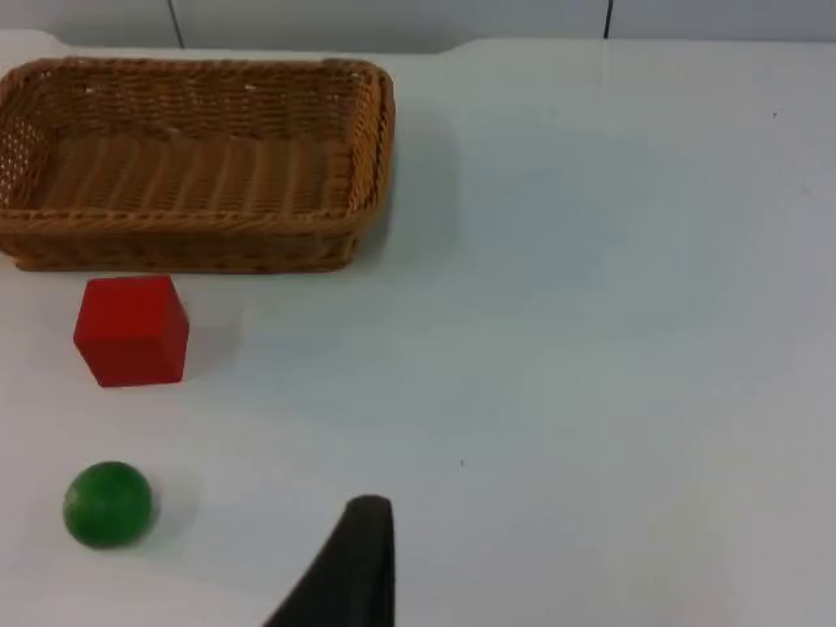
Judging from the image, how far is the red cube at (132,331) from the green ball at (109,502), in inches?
4.1
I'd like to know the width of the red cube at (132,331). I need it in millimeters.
68
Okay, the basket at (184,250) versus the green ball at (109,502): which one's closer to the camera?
green ball
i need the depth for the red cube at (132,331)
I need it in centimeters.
46.0
